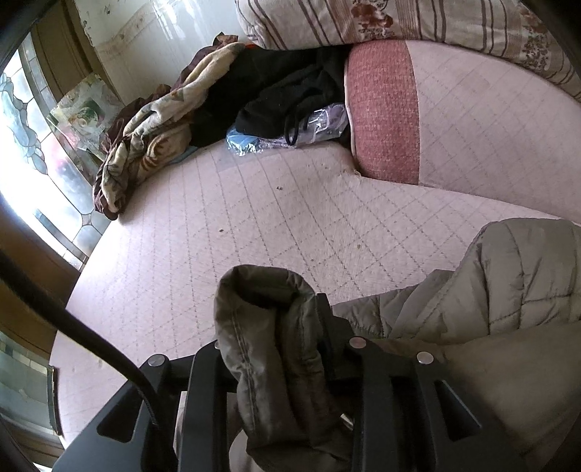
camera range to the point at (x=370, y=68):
24.0 cm
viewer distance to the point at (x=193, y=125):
44.3 cm
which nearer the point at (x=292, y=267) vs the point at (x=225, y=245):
the point at (x=292, y=267)
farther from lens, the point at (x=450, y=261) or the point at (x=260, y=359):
the point at (x=450, y=261)
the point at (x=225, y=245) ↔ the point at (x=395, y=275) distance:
20.3 cm
